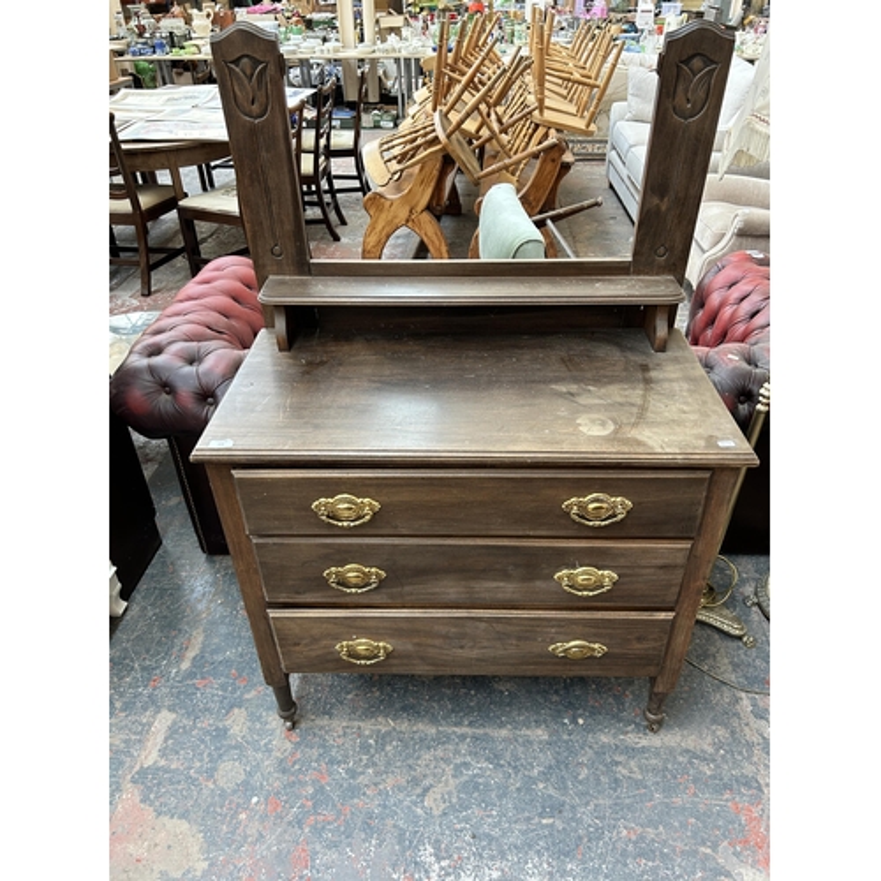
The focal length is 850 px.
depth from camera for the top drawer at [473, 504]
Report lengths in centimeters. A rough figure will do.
Maybe 173 centimeters.
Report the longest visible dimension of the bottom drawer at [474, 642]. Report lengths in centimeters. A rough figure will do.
Roughly 90 centimeters.
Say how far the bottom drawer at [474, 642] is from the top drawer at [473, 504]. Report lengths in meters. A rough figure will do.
Somewhere around 0.41 meters.
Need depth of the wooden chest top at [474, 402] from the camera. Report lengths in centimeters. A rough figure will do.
The camera is 180 centimeters from the wooden chest top at [474, 402].
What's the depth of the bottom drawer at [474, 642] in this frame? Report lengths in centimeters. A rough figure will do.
Maybe 196 centimeters.
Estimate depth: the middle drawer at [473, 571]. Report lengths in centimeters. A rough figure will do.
I'd say 184 centimeters.
